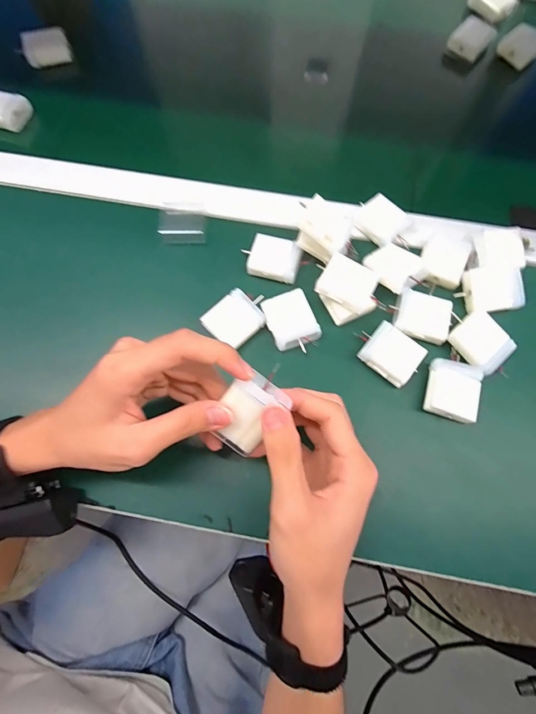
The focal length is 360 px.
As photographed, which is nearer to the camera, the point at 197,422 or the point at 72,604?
the point at 197,422

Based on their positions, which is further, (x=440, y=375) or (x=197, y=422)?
(x=440, y=375)

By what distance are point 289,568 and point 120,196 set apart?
381 mm

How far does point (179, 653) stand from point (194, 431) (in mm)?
329

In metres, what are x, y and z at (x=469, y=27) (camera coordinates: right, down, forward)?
(0.256, -0.419, 0.462)

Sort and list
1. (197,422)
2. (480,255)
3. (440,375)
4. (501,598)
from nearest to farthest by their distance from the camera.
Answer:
(197,422) → (440,375) → (480,255) → (501,598)

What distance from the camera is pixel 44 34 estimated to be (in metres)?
0.450

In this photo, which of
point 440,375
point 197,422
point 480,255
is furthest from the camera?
point 480,255

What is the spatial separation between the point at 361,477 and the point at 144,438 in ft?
0.469

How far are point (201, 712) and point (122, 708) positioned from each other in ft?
0.290

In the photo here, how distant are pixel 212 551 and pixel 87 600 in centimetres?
13.2

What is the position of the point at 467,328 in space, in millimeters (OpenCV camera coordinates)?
(182, -26, 333)

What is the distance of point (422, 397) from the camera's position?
32.5cm

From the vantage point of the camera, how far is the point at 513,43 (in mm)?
458

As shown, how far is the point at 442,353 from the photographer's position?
1.097ft

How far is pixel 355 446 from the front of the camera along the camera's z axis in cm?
24.3

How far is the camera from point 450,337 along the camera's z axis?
0.333m

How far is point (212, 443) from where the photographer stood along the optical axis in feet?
0.891

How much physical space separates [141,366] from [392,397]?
22.4cm

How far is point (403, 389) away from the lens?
331 millimetres

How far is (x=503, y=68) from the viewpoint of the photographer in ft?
1.580

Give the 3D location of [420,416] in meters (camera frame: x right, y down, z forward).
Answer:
(0.138, 0.053, 0.327)
